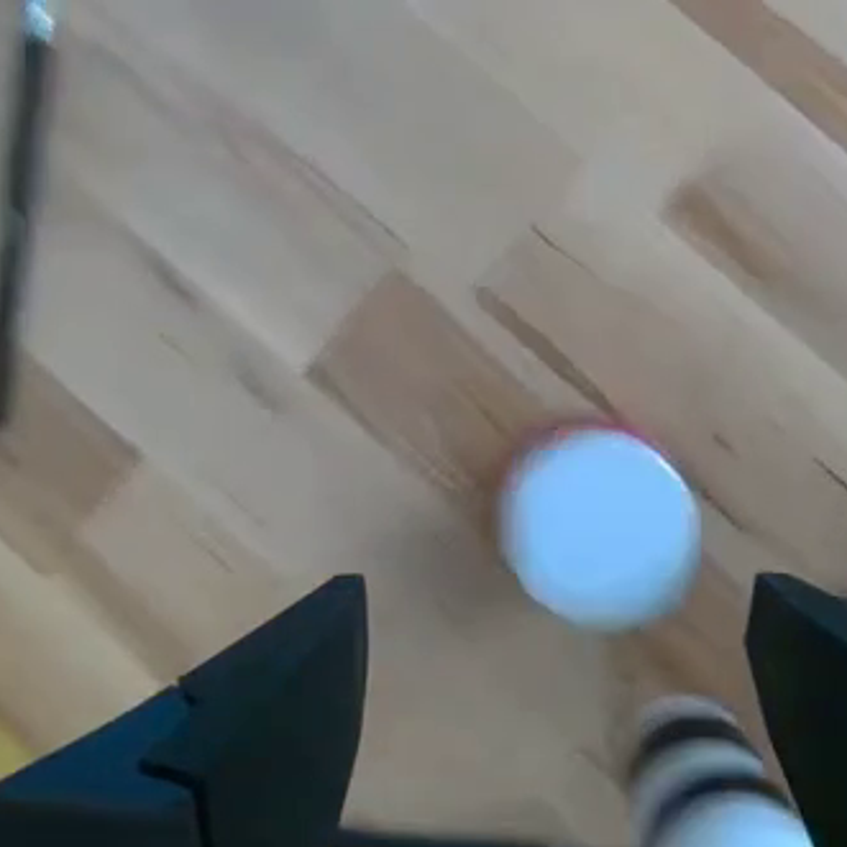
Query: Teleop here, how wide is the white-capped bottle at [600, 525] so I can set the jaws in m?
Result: About 0.03 meters
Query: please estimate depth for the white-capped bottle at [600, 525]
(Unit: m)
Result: About 0.12 meters
